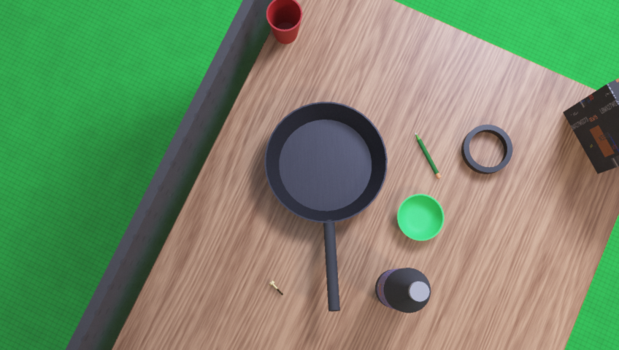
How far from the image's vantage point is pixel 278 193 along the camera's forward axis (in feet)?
4.419

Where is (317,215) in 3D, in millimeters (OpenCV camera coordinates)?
(16, 79, 1352)

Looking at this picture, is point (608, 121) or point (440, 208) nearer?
point (608, 121)

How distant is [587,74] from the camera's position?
7.326 ft

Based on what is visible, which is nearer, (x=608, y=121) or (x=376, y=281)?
(x=608, y=121)

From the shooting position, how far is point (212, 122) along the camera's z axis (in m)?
1.444

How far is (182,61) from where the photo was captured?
2.230 metres

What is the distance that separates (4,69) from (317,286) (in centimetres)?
143.4

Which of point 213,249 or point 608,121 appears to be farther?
point 213,249

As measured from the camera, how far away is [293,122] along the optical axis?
137.9 cm

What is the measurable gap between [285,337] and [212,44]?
1.191 meters

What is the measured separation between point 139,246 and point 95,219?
89.4 cm

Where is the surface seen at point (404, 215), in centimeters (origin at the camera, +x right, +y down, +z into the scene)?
(18.9, 8.0, 137.1)

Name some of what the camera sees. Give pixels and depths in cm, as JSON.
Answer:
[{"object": "bottle", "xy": [403, 289], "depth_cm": 112.2}, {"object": "pen", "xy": [428, 157], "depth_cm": 138.6}]

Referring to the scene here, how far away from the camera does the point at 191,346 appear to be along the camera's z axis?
1337 mm

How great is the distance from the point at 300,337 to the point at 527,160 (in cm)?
57.5

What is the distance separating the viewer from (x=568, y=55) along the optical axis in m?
2.242

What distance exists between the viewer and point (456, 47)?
143.0 centimetres
